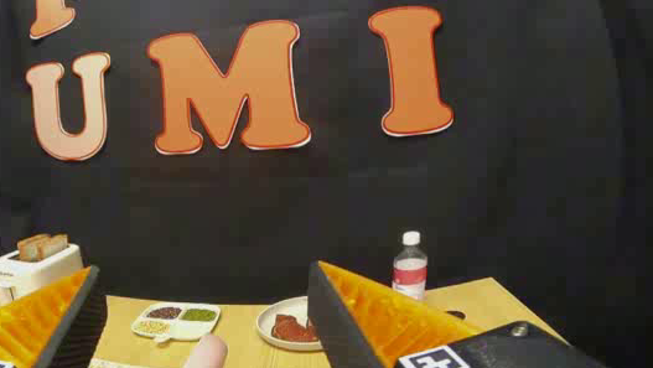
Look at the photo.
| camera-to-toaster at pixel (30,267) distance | 0.560 meters. |
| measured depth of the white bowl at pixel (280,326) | 0.682 meters. |
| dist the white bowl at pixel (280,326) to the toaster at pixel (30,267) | 0.453 meters. |
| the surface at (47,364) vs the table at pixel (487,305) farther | The table at pixel (487,305). |
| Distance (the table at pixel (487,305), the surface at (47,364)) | 0.784 meters. |
